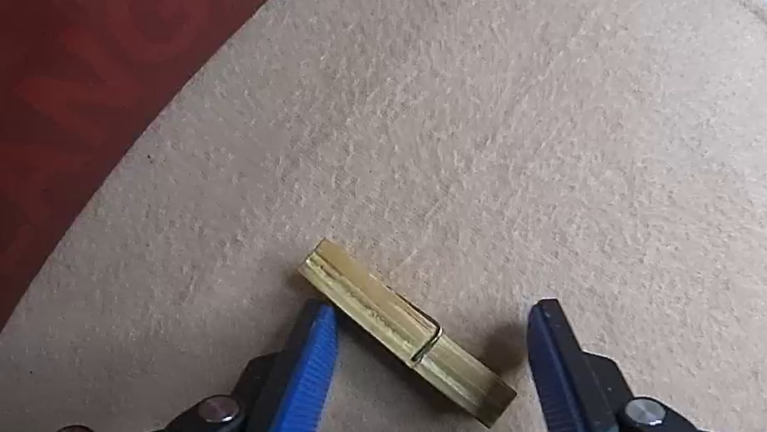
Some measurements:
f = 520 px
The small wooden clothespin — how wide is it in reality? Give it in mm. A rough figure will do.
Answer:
Close to 12 mm.
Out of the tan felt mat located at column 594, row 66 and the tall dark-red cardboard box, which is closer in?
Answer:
The tall dark-red cardboard box.
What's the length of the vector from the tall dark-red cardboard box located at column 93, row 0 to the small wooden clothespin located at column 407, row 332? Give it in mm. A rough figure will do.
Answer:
Looks like 102 mm.
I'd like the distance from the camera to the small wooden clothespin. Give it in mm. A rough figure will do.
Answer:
That's 114 mm.
